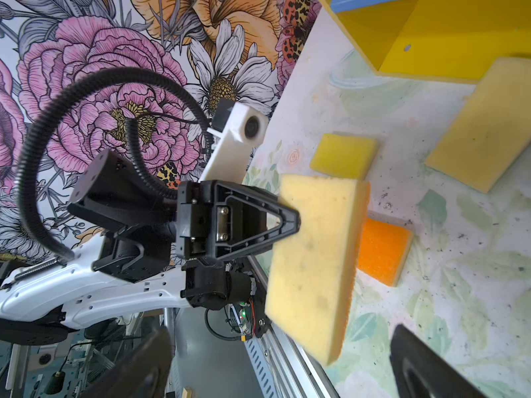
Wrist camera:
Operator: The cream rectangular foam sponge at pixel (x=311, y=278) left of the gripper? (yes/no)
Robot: No
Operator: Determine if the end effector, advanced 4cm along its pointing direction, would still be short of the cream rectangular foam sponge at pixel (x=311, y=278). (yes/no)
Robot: Yes
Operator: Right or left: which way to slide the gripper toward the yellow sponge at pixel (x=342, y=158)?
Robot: right
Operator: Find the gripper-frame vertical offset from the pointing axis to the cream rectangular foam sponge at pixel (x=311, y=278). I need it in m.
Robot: 0.022 down
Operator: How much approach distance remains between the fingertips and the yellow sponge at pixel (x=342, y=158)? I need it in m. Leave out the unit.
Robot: 0.309
